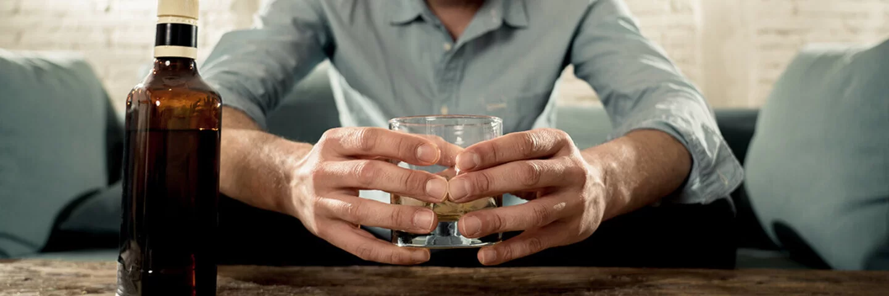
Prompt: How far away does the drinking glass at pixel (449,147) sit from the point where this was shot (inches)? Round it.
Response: 24 inches

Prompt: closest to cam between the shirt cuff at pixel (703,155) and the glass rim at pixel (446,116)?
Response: the glass rim

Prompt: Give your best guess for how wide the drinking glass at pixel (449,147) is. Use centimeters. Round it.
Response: 8 centimeters

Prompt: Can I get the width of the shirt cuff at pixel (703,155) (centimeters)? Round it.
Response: 12 centimeters

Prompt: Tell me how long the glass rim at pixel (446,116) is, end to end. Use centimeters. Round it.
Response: 8 centimeters

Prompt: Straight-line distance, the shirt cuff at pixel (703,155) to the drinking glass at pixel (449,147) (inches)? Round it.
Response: 16 inches

